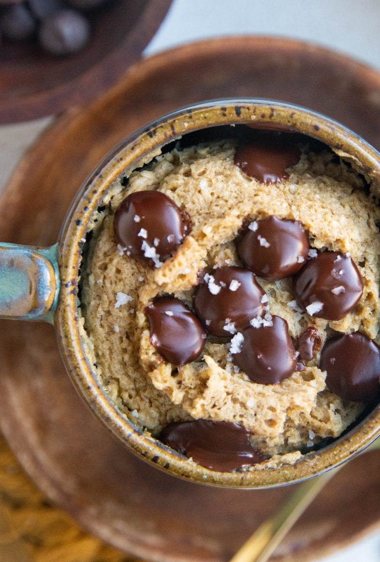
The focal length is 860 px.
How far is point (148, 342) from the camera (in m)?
0.202
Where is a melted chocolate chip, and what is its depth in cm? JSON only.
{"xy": [211, 443], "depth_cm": 20.6}
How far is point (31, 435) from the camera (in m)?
0.262
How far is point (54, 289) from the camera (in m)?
0.201
